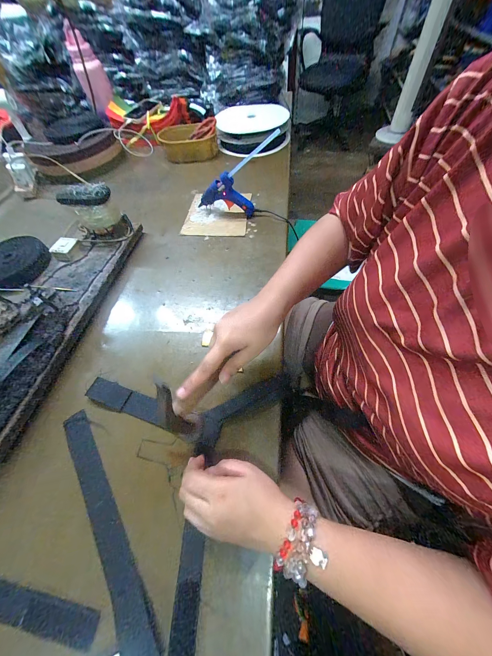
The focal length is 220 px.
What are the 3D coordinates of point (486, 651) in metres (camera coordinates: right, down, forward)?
(0.185, 0.247, 0.174)

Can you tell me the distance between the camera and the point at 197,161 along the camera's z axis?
72.1cm

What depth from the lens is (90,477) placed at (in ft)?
1.016

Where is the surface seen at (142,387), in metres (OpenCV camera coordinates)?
(-0.162, 0.093, 0.364)

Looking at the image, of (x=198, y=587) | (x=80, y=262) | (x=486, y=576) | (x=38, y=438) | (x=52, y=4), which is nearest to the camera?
(x=486, y=576)

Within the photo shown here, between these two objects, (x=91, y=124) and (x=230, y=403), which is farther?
(x=91, y=124)

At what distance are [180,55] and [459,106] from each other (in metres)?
0.990

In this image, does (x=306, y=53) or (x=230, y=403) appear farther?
(x=306, y=53)

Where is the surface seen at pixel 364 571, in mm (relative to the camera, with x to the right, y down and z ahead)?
(108, 221, 208)

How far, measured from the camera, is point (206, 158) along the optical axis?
748 millimetres

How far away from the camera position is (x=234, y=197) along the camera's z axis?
52.0cm

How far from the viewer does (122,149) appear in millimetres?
718

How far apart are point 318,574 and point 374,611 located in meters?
0.050

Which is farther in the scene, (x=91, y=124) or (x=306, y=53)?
(x=306, y=53)

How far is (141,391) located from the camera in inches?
14.21

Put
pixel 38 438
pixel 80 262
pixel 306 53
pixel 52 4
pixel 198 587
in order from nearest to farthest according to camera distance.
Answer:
1. pixel 198 587
2. pixel 38 438
3. pixel 80 262
4. pixel 52 4
5. pixel 306 53

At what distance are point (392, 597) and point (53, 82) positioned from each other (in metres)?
1.413

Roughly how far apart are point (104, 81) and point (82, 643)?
1250mm

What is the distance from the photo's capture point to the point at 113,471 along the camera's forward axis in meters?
0.310

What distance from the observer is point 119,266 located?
1.564 feet

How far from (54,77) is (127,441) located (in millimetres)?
1165

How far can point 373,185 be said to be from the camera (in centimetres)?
25.5

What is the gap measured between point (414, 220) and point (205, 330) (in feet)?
1.059
